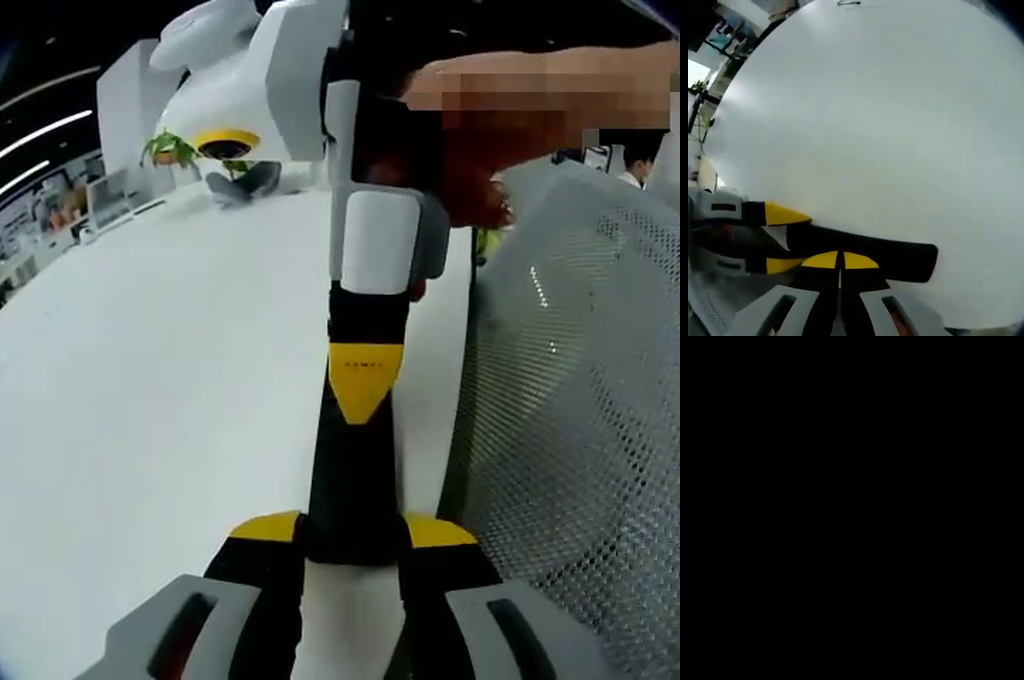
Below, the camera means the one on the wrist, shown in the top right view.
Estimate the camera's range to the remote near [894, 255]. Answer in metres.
~0.106 m
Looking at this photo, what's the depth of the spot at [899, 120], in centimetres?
~14.2 cm
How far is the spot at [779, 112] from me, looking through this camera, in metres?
~0.201 m
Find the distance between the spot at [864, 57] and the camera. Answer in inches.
~6.9 in
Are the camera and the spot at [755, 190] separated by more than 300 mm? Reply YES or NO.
NO
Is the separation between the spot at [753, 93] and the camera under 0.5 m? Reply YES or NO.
YES
